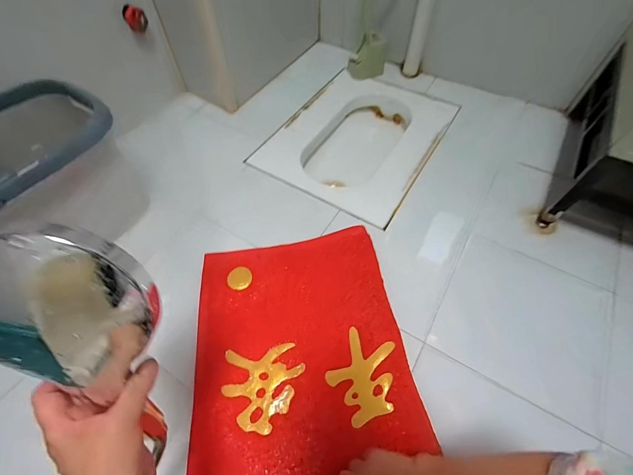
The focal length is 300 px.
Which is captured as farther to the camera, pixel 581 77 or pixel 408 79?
pixel 408 79

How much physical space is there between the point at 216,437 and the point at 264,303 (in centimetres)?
23.5

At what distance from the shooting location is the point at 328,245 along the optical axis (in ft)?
2.166

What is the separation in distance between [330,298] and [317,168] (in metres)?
0.499

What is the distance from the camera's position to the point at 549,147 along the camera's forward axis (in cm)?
84.7

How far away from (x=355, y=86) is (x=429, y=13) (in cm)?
27.9

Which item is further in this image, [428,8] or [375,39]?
[375,39]

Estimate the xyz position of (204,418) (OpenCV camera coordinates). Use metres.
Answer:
(-0.188, 0.303, 0.505)

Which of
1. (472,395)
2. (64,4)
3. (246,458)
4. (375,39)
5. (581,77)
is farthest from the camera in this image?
(375,39)

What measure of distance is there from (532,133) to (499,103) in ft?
0.476

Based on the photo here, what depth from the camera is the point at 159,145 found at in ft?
2.790

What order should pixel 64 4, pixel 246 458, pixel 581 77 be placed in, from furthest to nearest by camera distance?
pixel 581 77
pixel 64 4
pixel 246 458

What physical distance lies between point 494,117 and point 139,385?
3.518 feet

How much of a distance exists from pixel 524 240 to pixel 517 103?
1.666ft

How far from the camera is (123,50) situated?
2.571ft

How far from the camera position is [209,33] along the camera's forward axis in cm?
79.5

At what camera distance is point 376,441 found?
0.465 metres

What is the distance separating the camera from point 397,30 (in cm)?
97.5

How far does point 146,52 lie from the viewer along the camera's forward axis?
2.774ft

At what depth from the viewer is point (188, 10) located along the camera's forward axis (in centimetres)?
86.0

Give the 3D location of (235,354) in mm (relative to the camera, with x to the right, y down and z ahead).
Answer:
(-151, 217, 559)

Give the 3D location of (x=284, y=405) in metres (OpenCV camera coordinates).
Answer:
(-0.056, 0.287, 0.515)
